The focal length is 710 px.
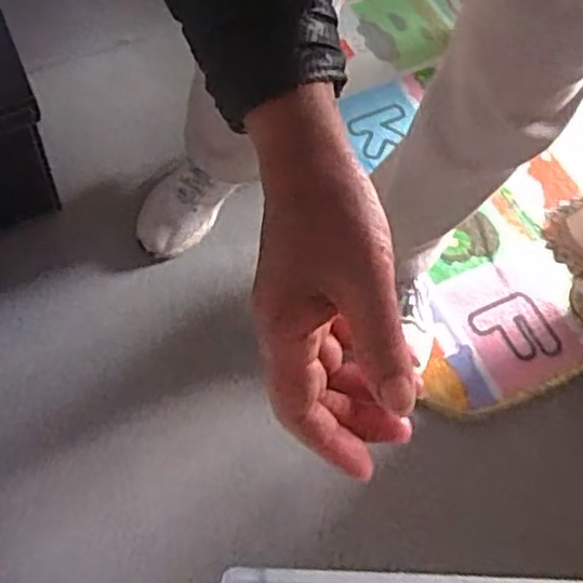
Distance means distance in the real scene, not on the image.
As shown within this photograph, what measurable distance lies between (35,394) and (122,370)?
0.114m

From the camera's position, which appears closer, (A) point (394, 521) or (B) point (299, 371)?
(B) point (299, 371)

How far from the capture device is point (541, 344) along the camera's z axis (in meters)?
1.032

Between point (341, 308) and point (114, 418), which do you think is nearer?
point (341, 308)

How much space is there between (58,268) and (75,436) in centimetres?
22.2

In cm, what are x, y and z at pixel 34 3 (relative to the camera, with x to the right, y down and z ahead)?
(-46.2, -51.1, 116.2)

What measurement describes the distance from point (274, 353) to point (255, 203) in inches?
28.66

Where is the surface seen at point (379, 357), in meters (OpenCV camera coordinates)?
(0.037, 0.026, 0.330)

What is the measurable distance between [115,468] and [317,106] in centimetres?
70.2

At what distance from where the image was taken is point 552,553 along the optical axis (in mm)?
945

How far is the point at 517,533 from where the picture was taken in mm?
956

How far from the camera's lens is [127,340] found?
3.171ft

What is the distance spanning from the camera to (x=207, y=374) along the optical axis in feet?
3.201

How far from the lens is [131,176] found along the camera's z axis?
1057mm

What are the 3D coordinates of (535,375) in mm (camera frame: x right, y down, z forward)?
(315, 99, 1024)

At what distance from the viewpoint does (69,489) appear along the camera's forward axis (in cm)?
90.4

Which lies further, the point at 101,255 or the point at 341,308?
the point at 101,255

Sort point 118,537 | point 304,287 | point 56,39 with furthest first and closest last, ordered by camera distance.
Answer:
1. point 56,39
2. point 118,537
3. point 304,287

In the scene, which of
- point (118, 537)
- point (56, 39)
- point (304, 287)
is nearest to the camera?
point (304, 287)

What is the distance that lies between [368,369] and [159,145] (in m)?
0.846

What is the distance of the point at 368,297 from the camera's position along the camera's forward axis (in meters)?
0.317

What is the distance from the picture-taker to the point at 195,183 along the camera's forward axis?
991 millimetres

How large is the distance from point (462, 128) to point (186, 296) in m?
0.458
